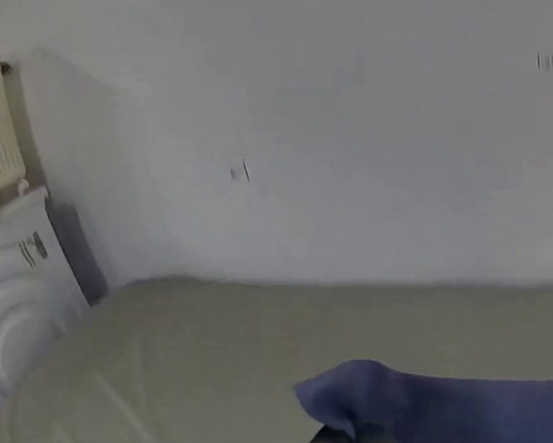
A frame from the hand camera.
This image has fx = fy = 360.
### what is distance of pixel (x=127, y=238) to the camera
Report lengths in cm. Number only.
101.6

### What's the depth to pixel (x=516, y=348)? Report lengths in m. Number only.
0.453

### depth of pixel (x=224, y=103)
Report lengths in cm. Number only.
74.8

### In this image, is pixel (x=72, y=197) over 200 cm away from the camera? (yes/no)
no

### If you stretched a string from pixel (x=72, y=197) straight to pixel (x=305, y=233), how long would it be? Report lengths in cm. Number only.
76.6

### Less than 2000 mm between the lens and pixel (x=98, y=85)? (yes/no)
yes

